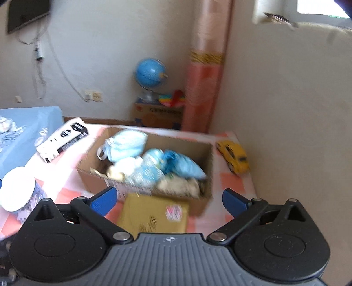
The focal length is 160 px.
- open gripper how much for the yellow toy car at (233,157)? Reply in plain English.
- My estimate is 5.4 cm.
